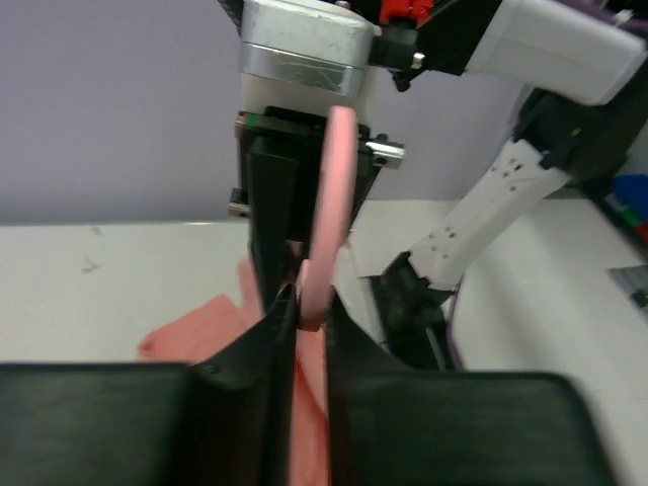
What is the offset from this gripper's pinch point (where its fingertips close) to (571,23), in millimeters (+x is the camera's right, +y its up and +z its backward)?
(181, 184, -132)

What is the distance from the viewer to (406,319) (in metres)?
0.541

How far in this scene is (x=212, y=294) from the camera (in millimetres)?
626

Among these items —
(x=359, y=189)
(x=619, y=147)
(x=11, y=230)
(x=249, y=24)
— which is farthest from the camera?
(x=11, y=230)

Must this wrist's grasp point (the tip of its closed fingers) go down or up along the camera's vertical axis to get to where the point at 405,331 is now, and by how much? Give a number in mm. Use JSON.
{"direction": "down", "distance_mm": 100}

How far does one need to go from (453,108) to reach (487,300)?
0.340 m

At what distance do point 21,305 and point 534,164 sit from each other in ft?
2.304

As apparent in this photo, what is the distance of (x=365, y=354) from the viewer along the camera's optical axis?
8.7 centimetres

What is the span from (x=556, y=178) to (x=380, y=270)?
13.75 inches

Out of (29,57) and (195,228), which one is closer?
(29,57)

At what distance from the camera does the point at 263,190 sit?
0.597 feet

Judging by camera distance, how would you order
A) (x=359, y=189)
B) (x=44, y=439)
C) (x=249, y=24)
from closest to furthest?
(x=44, y=439) → (x=249, y=24) → (x=359, y=189)

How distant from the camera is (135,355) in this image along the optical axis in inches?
21.35

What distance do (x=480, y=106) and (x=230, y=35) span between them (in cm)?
43.4

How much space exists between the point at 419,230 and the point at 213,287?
15.83 inches

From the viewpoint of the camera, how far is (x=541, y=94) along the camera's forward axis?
15.63 inches

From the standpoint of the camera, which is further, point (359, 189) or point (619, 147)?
point (619, 147)

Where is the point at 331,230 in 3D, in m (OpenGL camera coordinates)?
(0.000, 0.005, -0.113)

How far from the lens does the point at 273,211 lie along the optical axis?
0.189 metres

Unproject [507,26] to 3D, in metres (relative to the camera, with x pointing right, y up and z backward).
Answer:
(0.116, 0.144, -0.256)

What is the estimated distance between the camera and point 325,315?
0.400 feet

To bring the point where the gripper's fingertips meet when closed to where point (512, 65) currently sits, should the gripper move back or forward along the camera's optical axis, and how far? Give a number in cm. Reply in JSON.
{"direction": "forward", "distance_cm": 13.6}

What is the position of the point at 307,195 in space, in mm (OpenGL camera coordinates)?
(-11, 24, -193)

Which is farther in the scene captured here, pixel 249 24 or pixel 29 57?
pixel 29 57

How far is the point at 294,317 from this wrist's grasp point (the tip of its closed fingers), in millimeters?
29

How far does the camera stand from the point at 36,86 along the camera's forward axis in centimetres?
55.9

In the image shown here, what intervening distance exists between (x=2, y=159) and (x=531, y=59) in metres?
0.757
